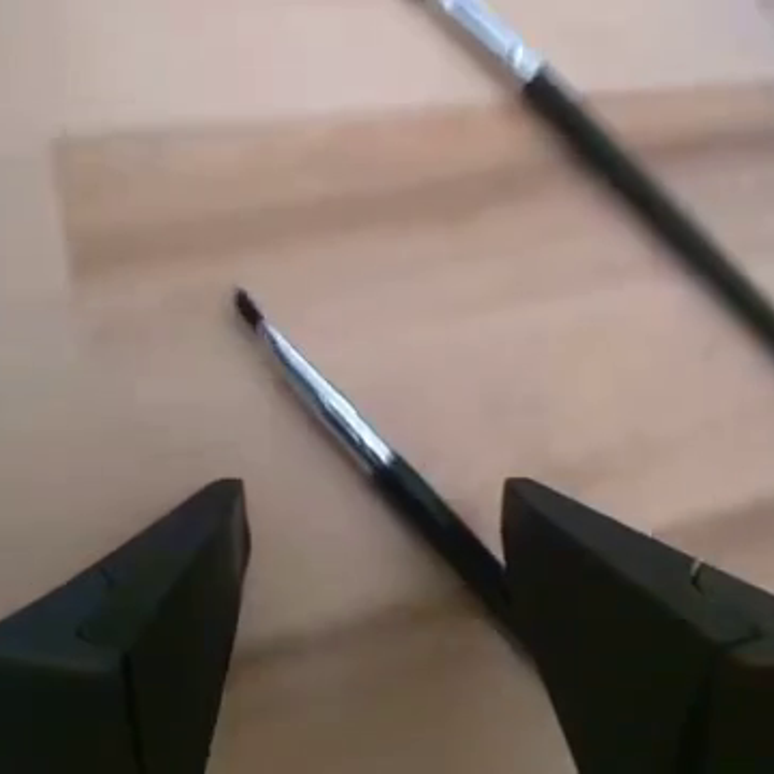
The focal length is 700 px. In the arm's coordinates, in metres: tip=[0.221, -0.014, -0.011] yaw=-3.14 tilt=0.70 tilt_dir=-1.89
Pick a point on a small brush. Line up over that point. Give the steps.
Small brush: pixel (360, 439)
Spot straight below the gripper: (361, 521)
Gap right in the picture ≈ 0.000 m
Gap up in the picture ≈ 0.014 m
Picture right, in the arm's axes = (cos(yaw), sin(yaw)) = (cos(-3.14), sin(-3.14)) = (-1.000, -0.002)
Picture up, in the arm's axes = (-sin(yaw), cos(yaw)) = (0.002, -1.000)
Move = gap right · picture right + gap up · picture up = 0.000 · (-1.000, -0.002) + 0.014 · (0.002, -1.000) = (0.000, -0.014) m
Goal = tip + move = (0.221, -0.014) + (0.000, -0.014) = (0.221, -0.028) m
Length of the move = √(0.000² + (-0.014)²) = 0.014 m
Already lined up (within 0.02 m)? 0.014 < 0.02, so yes
